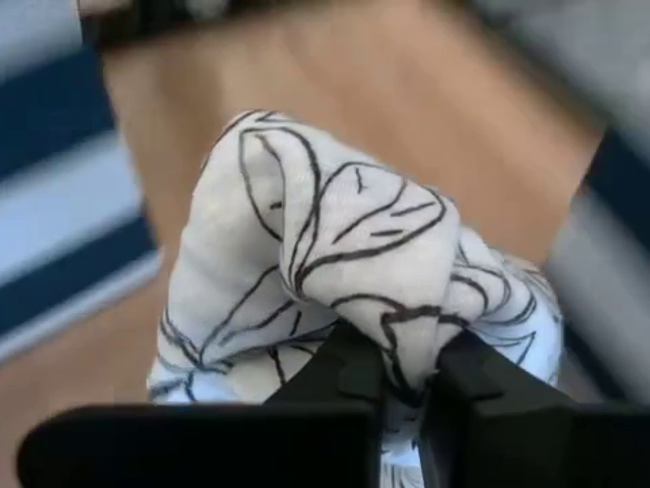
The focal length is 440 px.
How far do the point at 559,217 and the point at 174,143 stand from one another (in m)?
0.402

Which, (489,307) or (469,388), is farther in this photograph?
(489,307)

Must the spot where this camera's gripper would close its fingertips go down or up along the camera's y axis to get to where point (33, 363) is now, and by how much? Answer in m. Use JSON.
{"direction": "down", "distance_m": 0.075}

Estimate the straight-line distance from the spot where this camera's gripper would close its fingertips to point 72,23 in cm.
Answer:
19.5

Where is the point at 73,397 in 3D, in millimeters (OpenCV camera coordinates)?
(-189, 116, 341)

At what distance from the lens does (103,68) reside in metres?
0.557

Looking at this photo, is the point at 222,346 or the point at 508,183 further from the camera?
the point at 508,183

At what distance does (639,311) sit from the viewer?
21.0 cm

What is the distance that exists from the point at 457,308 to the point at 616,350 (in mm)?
222

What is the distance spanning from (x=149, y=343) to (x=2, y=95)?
216mm

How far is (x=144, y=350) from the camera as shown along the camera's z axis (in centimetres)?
35.8

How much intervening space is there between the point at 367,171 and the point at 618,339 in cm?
22.2

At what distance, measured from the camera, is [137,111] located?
20.15 inches

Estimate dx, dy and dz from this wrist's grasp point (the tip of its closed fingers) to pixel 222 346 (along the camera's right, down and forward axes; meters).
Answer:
(-0.043, 0.007, 0.003)

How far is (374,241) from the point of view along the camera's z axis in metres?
0.086

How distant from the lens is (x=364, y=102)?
50.5cm

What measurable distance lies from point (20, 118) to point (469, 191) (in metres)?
0.357

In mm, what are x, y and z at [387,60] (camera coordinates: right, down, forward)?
(79, -229, 545)

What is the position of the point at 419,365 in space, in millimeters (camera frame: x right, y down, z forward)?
(17, 21, 76)

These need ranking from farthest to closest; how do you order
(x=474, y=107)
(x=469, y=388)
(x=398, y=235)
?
1. (x=474, y=107)
2. (x=398, y=235)
3. (x=469, y=388)

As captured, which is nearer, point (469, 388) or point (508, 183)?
point (469, 388)

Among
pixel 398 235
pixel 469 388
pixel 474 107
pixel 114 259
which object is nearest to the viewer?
pixel 469 388

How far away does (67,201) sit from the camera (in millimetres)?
272

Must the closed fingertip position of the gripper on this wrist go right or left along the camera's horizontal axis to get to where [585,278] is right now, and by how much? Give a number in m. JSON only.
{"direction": "right", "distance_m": 0.132}

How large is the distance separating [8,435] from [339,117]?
1.337 ft

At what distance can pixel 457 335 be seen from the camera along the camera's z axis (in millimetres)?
78

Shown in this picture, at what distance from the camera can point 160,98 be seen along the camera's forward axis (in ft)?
1.714
